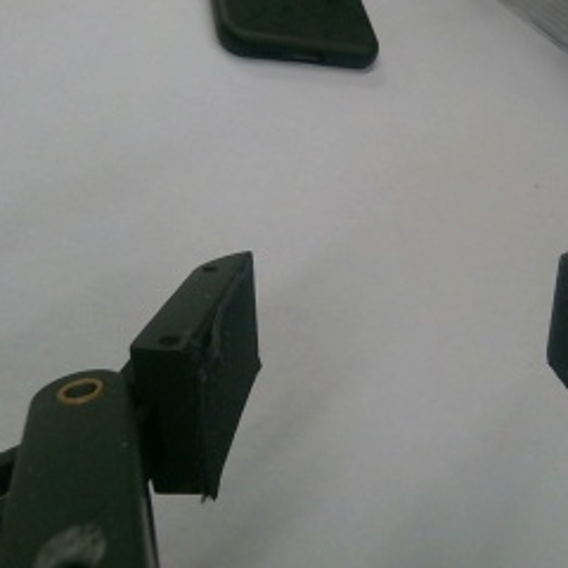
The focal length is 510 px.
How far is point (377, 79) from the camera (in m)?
0.248
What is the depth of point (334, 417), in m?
0.159
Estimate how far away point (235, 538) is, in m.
0.135
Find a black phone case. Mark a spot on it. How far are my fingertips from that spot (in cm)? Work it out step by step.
Where the fingertips would meet: at (399, 313), depth ≈ 11.2 cm
Black phone case: at (292, 29), depth ≈ 23.1 cm
Forward = object depth − fingertip depth = 23.1 − 11.2 = 11.9 cm
Right of the fingertips ≈ -3.7 cm
Down from the fingertips ≈ -12.2 cm
Distance = √(forward² + right² + down²) = √(11.9² + (-3.7)² + (-12.2)²) = 17.4 cm
